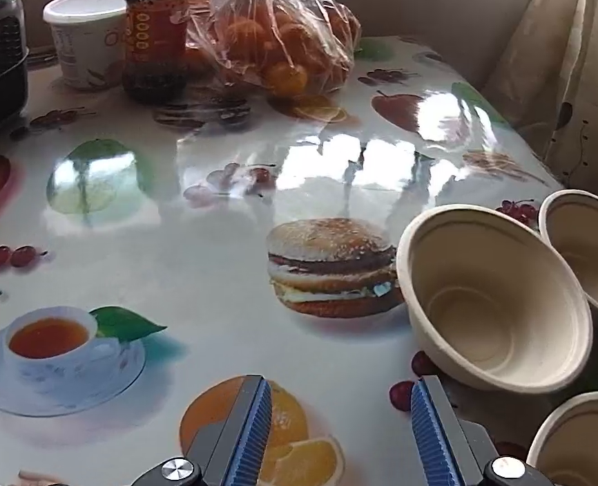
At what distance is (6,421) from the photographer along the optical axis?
17.0 centimetres

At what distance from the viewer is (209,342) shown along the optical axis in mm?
224

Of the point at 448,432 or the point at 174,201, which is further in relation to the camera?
the point at 174,201

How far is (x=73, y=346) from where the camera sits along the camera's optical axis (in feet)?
0.68

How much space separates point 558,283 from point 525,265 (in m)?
0.03

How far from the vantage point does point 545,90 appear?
64.1 centimetres

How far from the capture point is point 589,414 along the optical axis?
0.589 feet

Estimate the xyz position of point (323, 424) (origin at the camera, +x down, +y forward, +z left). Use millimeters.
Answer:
(92, 201, -11)

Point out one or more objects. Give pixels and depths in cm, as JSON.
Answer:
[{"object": "white tub", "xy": [84, 36], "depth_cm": 33.7}, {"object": "red-lidded jar", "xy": [157, 30], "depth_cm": 32.8}]

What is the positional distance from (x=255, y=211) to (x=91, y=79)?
250mm

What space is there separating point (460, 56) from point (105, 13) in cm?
60.3

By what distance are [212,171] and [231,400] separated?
0.18 meters

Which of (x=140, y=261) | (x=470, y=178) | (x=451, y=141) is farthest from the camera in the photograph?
(x=451, y=141)

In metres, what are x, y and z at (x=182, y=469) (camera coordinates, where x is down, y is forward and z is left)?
(0.045, 0.076, 0.025)

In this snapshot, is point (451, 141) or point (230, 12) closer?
point (230, 12)

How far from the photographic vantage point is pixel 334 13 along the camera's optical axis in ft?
1.41

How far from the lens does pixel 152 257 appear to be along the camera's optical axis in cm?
25.6

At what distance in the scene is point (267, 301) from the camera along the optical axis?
247 millimetres
